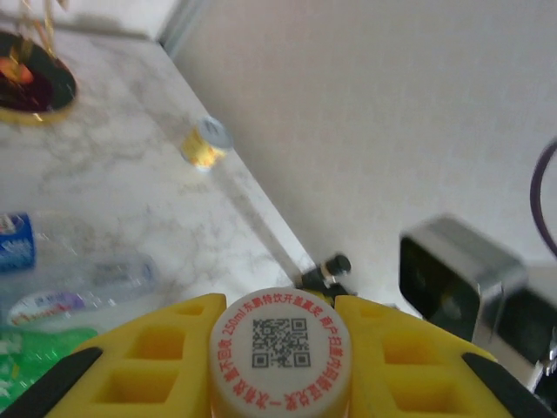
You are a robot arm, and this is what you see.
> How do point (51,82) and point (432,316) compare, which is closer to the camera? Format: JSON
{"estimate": "point (432,316)"}
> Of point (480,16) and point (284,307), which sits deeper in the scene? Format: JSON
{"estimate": "point (480,16)"}
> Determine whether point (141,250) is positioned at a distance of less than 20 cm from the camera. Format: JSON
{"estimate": false}
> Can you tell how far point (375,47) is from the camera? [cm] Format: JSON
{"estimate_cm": 59.4}
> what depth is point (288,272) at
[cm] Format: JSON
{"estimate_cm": 64.8}
